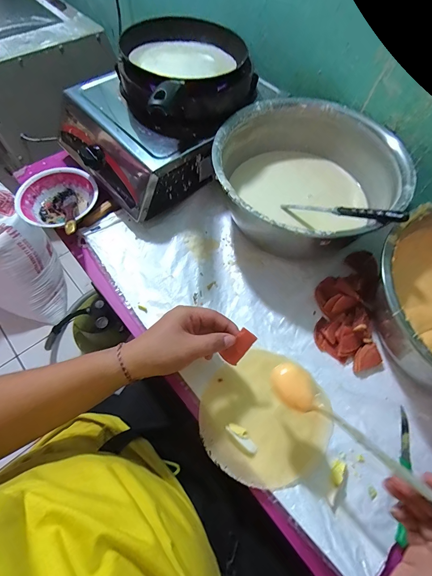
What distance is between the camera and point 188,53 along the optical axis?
544 millimetres

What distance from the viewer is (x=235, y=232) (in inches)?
21.48

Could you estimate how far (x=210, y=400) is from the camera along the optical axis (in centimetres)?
40.5

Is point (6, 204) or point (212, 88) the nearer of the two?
point (212, 88)

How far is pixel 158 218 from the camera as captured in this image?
0.540 m

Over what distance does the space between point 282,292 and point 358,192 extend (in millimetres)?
247

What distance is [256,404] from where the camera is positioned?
406 millimetres

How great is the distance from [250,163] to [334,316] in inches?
13.07

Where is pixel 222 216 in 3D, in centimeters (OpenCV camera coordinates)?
(1.3, -13.3, 55.6)

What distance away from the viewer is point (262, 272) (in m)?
0.508

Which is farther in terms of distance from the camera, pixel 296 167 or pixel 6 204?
pixel 6 204

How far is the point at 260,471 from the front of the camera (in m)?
0.364

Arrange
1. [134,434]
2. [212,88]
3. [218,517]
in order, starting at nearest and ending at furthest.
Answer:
[218,517]
[134,434]
[212,88]

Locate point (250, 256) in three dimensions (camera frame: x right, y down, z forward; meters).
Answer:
(0.061, -0.056, 0.524)

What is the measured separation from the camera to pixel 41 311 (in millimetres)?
1097

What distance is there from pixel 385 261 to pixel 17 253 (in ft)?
3.231

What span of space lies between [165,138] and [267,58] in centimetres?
65.7

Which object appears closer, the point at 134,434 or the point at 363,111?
the point at 134,434

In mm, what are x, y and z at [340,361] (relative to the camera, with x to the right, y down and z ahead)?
(185, 108, 440)

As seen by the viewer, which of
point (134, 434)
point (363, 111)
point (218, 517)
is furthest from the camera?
point (363, 111)

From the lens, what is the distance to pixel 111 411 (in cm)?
46.0

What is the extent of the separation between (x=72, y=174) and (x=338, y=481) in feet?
2.121

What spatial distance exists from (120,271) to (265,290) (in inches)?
9.55
